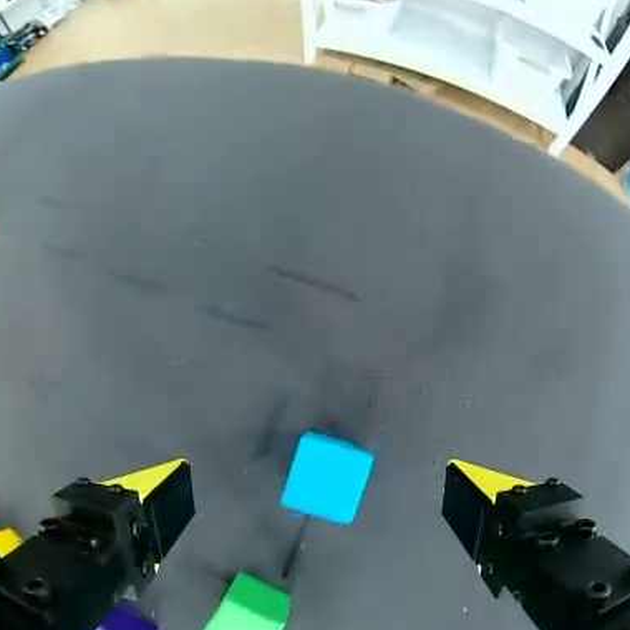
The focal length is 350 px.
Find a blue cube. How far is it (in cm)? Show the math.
Pixel: (329, 470)
Edges: (290, 466), (363, 491)
Apparent size = √((363 - 290)² + (491 - 466)²) = 77 px
Physical size ≈ 3.0 cm
Distance from the camera = focal length × physical size / apparent size = 350 × 3.0 / 77 = 13.6 cm
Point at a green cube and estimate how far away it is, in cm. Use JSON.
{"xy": [247, 620], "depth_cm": 11.4}
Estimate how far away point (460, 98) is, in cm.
112.4
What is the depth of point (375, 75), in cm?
110.4
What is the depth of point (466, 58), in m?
0.989
